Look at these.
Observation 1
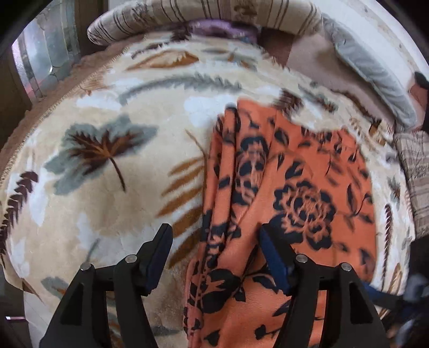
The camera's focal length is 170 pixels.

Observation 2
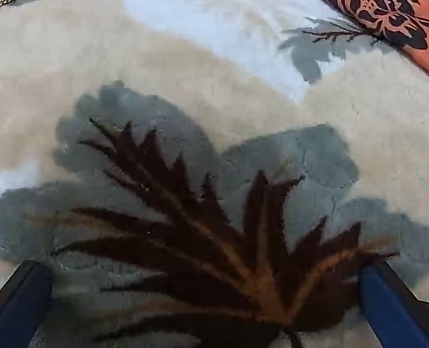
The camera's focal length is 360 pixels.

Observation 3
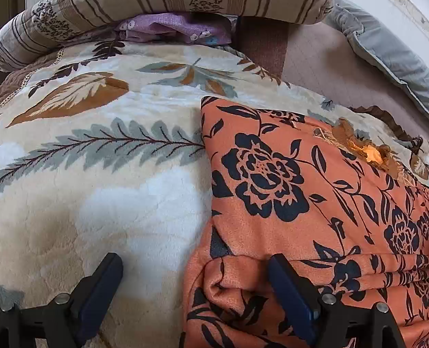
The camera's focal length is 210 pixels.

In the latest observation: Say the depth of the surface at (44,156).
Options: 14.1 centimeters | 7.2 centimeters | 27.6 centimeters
14.1 centimeters
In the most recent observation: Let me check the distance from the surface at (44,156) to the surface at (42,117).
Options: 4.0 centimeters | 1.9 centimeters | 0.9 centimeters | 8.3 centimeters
8.3 centimeters
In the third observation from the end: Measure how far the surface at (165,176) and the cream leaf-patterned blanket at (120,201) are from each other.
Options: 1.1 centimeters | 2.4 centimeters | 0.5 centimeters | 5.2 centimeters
5.2 centimeters
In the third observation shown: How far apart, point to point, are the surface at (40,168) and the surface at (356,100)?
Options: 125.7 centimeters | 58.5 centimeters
58.5 centimeters
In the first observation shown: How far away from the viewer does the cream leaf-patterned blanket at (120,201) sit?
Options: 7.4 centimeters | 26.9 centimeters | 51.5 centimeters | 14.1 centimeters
14.1 centimeters
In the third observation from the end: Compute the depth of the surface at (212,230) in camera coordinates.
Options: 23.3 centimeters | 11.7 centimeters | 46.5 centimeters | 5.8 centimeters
11.7 centimeters
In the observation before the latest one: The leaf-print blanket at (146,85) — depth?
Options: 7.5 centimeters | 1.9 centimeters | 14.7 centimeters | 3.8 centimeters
14.7 centimeters
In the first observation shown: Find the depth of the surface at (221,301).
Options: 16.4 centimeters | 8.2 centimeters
8.2 centimeters
